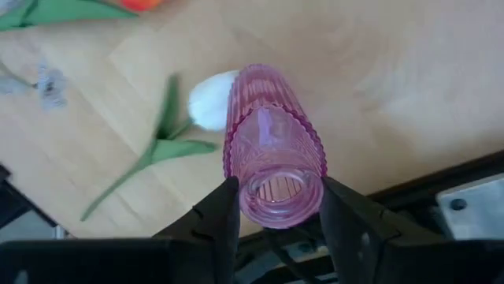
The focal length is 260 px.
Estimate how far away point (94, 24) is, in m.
0.185
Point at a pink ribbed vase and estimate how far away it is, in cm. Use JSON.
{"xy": [271, 150], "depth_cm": 10.0}
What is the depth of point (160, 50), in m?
0.185
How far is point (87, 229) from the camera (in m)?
0.312
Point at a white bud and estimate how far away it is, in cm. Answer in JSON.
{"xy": [209, 99], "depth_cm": 17.1}
